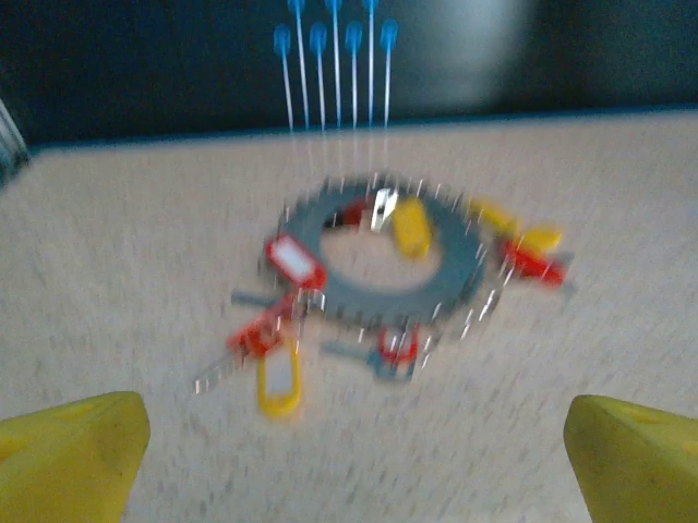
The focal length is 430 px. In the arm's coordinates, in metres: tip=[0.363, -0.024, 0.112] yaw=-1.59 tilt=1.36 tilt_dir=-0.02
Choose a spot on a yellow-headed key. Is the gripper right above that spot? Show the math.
Yellow-headed key: at (279, 381)
Spot straight below the gripper: below the picture
Offset right in the picture: about -0.041 m
Offset up in the picture: about 0.083 m
Picture right, in the arm's axes = (cos(yaw), sin(yaw)) = (cos(-1.59), sin(-1.59)) = (-0.019, -1.000)
Picture up, in the arm's axes = (-sin(yaw), cos(yaw)) = (1.000, -0.019)
Move = offset right * picture right + offset up * picture up = -0.041 * (-0.019, -1.000) + 0.083 * (1.000, -0.019) = (0.084, 0.039) m
Goal = tip + move = (0.363, -0.024) + (0.084, 0.039) = (0.447, 0.015) m
Distance to move = sqrt(0.084^2 + 0.039^2) = 0.093 m
Lined up (within 0.02 m)? 0.093 >= 0.02, so no
